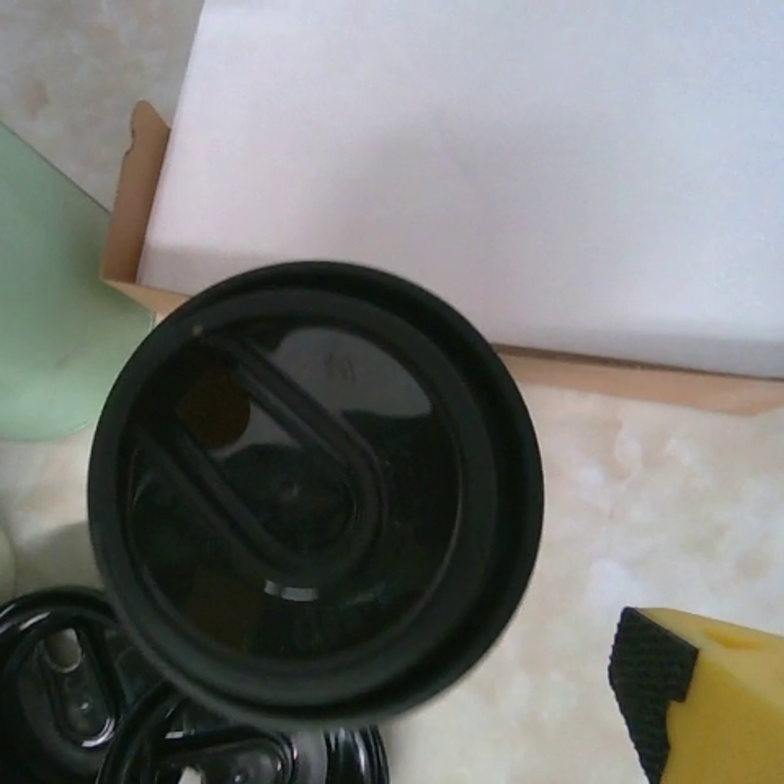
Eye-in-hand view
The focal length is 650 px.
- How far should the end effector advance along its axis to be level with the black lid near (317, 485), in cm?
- The black lid near (317, 485) is 2.5 centimetres ahead.
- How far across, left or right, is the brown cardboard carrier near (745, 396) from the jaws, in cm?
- Around 12.4 centimetres to the right.
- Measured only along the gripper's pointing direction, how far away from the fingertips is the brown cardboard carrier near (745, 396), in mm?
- Still 92 millimetres.
